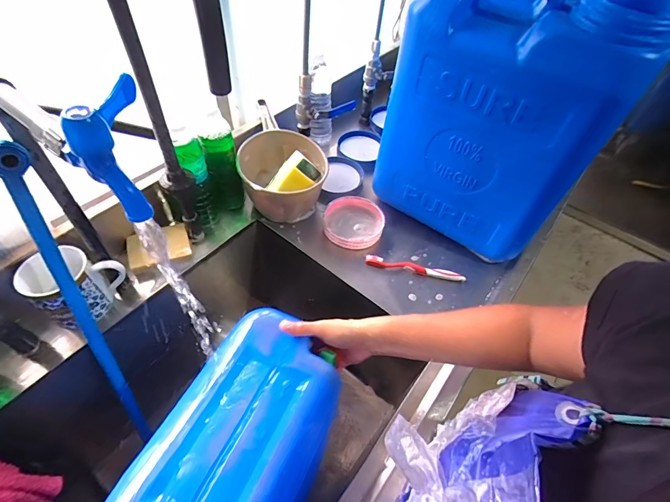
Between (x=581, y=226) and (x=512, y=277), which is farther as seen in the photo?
(x=581, y=226)

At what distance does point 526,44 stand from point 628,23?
0.327 feet

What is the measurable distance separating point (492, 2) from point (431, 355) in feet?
1.735

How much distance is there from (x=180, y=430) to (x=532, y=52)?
1.977 feet

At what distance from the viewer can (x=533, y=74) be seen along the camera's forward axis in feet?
1.450

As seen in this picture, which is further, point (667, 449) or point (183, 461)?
point (183, 461)

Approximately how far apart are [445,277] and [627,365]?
43.7 cm

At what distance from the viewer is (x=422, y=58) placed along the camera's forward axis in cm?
52.0

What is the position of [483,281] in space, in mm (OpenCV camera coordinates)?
(280, 57, 683)

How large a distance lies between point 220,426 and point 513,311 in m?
0.374

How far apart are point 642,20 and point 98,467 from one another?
111.7cm

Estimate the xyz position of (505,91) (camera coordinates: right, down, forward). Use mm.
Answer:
(226, -211, 479)

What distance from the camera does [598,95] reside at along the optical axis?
43.6 centimetres

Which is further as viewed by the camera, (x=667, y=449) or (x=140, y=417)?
(x=140, y=417)

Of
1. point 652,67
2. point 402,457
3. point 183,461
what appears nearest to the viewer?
point 402,457

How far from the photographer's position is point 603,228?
2059 millimetres

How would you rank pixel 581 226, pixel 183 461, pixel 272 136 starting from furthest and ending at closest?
1. pixel 581 226
2. pixel 272 136
3. pixel 183 461

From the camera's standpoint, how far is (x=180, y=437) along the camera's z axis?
0.389m

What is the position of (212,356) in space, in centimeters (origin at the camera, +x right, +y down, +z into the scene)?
(-15.5, 13.4, 45.9)

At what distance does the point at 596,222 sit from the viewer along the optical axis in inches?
79.67

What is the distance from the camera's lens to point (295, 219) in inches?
28.96

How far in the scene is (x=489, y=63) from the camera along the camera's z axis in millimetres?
481

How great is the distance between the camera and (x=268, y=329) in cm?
48.3
